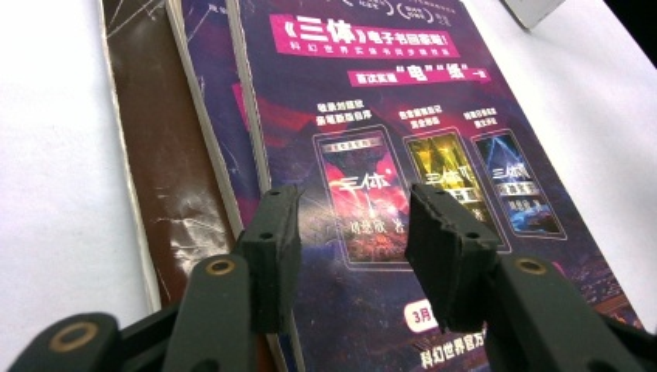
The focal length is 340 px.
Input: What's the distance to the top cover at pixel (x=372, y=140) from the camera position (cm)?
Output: 15.7
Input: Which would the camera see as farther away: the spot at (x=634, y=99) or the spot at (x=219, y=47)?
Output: spot at (x=634, y=99)
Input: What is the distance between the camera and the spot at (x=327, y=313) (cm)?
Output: 11.3
